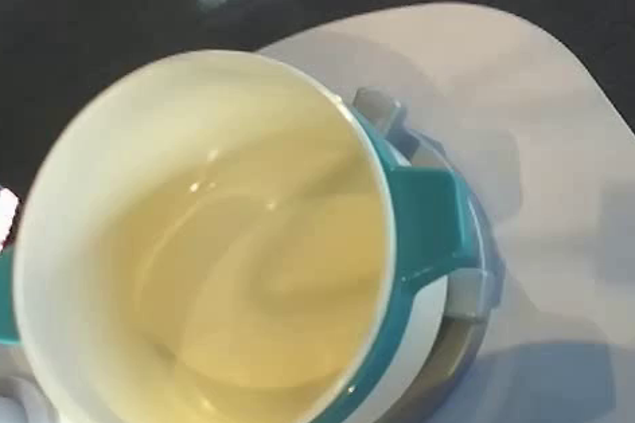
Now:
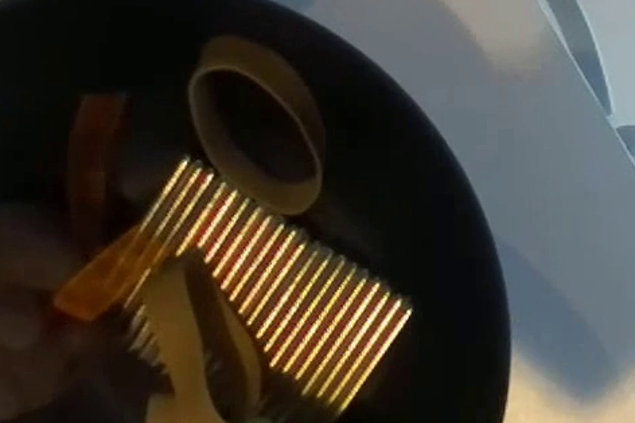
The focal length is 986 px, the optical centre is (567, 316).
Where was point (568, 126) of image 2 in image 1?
out of view
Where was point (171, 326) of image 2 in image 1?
out of view
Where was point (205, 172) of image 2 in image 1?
out of view
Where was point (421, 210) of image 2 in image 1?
out of view
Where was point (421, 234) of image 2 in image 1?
out of view
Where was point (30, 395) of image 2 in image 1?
out of view
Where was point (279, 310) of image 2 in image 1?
out of view
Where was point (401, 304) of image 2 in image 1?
out of view
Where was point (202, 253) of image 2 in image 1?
out of view
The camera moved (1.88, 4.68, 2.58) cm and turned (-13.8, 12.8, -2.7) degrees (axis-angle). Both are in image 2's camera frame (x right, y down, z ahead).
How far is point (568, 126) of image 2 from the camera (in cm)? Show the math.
In image 1: out of view, so can't triangulate
Estimated depth ≈ 31.6 cm
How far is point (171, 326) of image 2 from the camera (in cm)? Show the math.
In image 1: out of view, so can't triangulate
Estimated depth ≈ 26.5 cm
